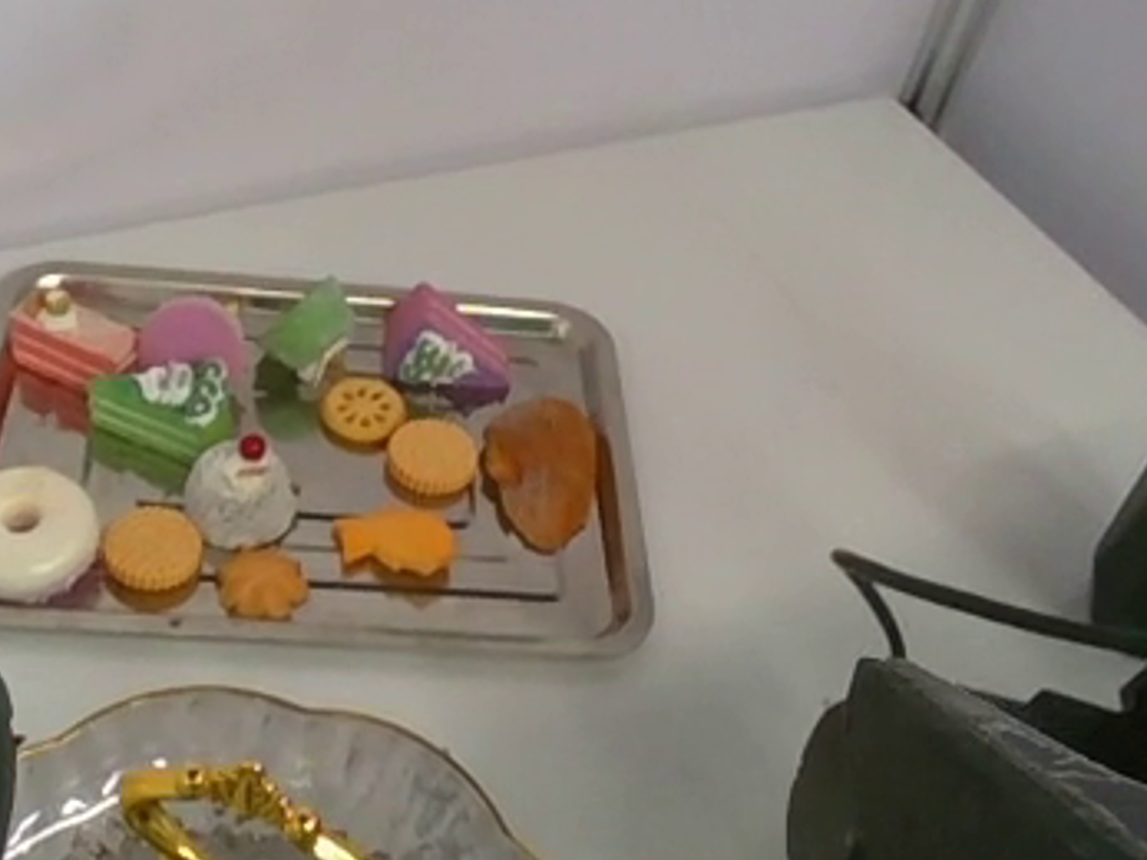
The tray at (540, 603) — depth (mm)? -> 702 mm
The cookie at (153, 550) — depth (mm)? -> 676 mm
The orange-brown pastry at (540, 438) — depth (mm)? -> 748 mm
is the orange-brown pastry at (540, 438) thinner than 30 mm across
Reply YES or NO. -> NO
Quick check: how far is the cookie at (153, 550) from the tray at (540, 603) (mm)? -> 189 mm
